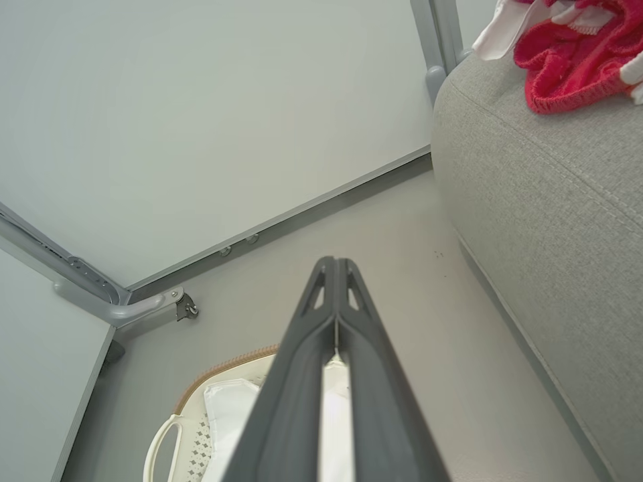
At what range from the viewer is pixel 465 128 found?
35.9 centimetres

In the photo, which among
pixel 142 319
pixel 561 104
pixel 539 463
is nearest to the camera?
pixel 561 104

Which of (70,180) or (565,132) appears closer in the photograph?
(565,132)

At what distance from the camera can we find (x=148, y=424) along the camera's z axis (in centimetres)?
68.9

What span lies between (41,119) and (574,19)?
86.6cm

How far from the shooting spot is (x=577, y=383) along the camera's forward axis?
0.253m

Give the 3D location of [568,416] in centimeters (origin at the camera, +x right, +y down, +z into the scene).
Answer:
(31.2, 22.0, 38.1)

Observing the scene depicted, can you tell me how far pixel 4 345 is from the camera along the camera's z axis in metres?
0.610

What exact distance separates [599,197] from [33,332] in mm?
948

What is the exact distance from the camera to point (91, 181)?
2.487ft

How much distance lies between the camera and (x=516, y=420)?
16.12 inches

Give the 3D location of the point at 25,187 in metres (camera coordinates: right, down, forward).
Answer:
(-0.680, -0.125, 0.749)

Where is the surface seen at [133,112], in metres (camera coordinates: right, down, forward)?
(-0.377, -0.259, 0.677)

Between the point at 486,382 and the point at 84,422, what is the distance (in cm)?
94.2

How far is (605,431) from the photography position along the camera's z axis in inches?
8.92

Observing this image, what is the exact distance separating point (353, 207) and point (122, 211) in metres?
0.580

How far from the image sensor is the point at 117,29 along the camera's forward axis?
585 mm

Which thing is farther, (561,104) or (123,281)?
(123,281)

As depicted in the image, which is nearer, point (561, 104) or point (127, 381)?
point (561, 104)

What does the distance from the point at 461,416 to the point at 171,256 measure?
80.5 centimetres

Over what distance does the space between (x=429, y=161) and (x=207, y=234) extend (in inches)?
24.28

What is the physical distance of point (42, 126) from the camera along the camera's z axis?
2.205 ft

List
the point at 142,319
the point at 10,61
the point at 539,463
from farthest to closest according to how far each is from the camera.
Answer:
the point at 142,319
the point at 10,61
the point at 539,463
